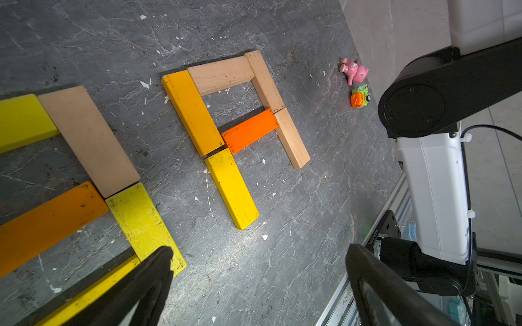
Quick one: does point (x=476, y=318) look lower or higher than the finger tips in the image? Lower
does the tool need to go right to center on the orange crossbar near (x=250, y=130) No
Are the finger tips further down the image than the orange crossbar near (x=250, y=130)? Yes
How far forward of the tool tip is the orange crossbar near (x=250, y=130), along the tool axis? ~17.0 cm
